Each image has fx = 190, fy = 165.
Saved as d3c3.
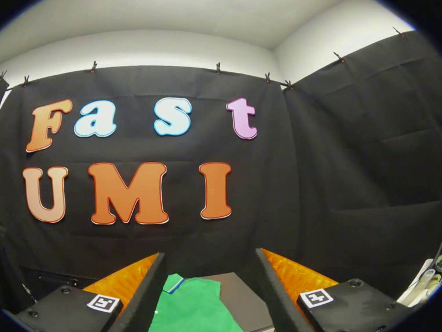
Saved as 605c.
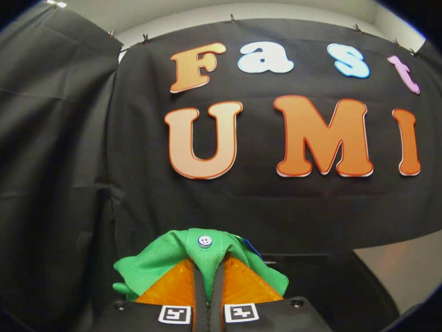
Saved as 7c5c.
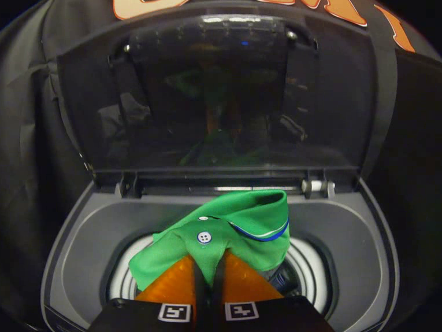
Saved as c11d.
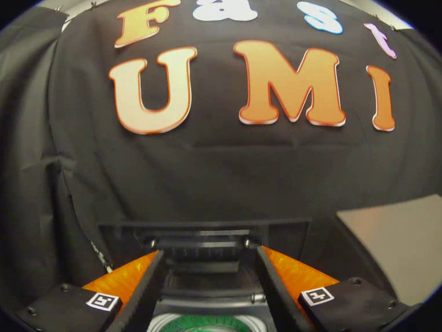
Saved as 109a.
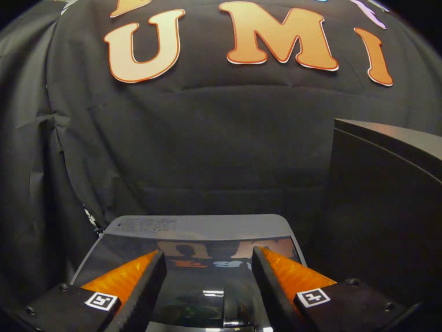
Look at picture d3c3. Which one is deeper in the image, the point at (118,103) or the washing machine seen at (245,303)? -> the point at (118,103)
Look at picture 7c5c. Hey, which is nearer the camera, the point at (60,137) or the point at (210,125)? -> the point at (210,125)
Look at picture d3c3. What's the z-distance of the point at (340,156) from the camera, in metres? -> about 0.858 m
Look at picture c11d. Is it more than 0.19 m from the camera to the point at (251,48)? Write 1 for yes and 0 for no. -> 1
